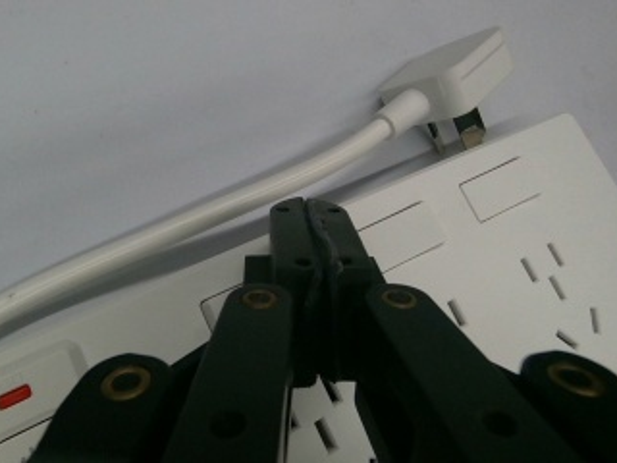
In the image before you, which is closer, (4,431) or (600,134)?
(4,431)

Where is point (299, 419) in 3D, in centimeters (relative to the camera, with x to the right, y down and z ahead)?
(-0.2, 4.6, 10.2)

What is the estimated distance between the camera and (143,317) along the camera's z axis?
0.316 ft

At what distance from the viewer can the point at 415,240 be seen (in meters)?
0.125

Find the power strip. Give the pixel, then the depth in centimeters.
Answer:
(484,261), 13.0 centimeters

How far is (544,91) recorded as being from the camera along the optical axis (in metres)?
0.196

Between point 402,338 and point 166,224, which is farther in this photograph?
point 166,224

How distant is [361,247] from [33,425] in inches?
3.06

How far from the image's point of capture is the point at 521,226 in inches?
5.42

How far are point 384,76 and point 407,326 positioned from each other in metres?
0.129

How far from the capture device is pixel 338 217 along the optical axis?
9.8 centimetres

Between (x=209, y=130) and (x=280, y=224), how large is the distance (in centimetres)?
6.3

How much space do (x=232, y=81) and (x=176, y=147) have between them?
3.3cm

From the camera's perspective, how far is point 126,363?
5.9 centimetres

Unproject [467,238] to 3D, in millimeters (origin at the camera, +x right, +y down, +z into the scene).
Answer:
(48, 2, 130)

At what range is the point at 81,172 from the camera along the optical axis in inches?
4.89

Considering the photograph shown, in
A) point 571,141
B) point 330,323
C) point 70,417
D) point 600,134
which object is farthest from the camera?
point 600,134

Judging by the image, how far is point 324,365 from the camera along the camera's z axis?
0.083 metres
